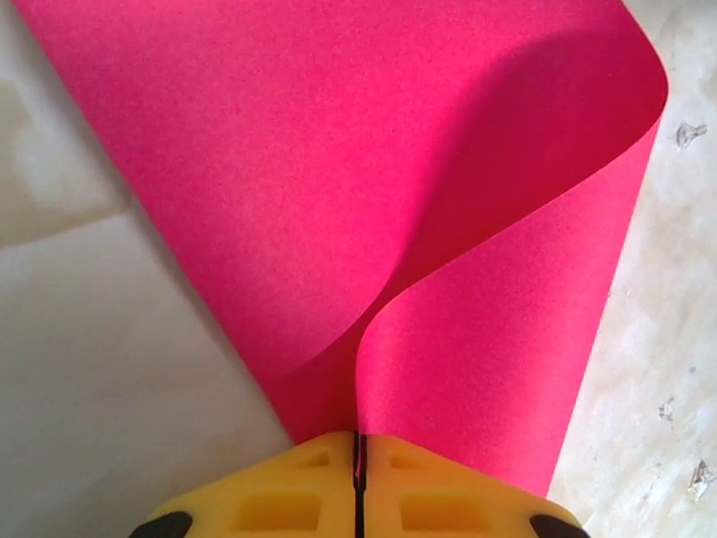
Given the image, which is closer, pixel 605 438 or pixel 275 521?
pixel 275 521

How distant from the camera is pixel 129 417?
7.5 cm

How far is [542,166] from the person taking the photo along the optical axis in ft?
0.338

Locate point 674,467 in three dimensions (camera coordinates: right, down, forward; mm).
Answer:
(99, 62, 160)

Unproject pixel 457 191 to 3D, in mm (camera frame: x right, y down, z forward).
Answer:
(18, -14, 96)

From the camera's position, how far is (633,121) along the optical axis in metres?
0.114

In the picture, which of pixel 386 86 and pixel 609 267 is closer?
pixel 386 86

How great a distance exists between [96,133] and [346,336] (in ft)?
0.159

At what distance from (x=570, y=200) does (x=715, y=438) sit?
12.2 centimetres

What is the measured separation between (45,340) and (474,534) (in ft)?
0.196

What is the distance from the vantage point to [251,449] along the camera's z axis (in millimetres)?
86

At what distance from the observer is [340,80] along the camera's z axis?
82mm

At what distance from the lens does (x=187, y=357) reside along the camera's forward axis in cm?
7.8

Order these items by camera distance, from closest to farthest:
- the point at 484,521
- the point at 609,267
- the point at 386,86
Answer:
the point at 484,521, the point at 386,86, the point at 609,267

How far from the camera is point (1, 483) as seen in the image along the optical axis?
6.8cm

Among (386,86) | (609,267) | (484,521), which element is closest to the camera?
(484,521)

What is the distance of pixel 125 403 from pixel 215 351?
0.014 m

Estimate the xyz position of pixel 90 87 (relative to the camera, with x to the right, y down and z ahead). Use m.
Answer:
(-0.034, -0.023, 0.065)

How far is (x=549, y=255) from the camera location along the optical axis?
10.5 cm

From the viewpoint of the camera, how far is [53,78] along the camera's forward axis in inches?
2.51

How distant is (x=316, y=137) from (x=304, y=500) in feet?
0.176

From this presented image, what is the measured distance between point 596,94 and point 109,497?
0.116m
